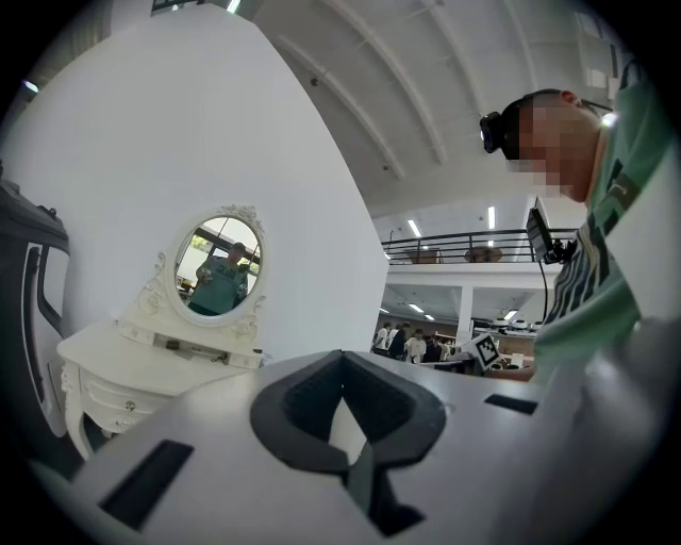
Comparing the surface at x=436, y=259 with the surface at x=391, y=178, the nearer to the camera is the surface at x=436, y=259.
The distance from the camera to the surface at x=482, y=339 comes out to twenty-six centimetres.
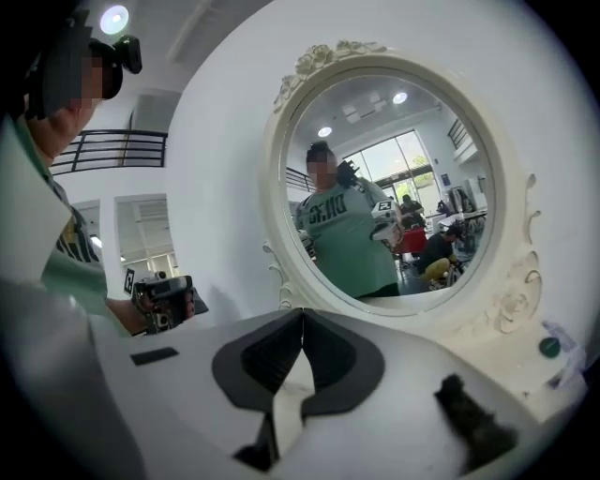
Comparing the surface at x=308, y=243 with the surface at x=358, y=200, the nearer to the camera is the surface at x=358, y=200.
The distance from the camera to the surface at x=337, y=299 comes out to thirty-two centimetres.
